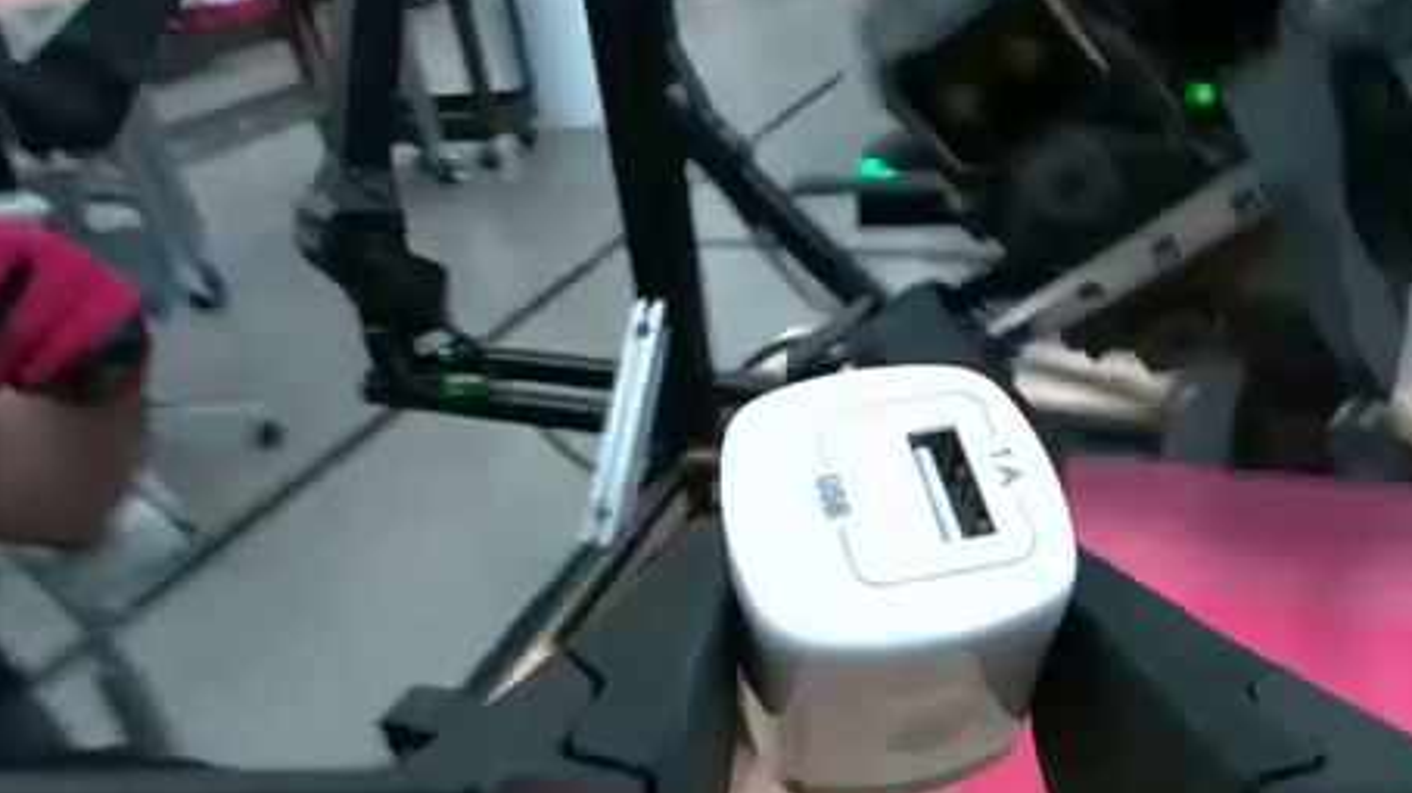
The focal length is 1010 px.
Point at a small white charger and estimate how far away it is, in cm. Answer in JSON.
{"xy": [897, 567], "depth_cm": 8.5}
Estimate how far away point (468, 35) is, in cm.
374.7
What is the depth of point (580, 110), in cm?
406.7
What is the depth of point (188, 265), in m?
2.95
